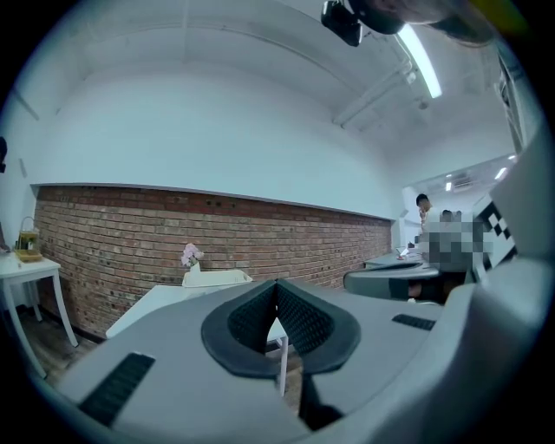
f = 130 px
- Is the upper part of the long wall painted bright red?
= No, it's white.
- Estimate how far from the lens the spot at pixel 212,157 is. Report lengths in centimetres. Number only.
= 82.9
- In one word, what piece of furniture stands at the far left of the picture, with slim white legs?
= Table
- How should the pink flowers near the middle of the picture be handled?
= Hold them gently by the stems or their container so the petals aren't crushed.
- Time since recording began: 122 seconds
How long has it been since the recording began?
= It has been 122 seconds since the recording began.
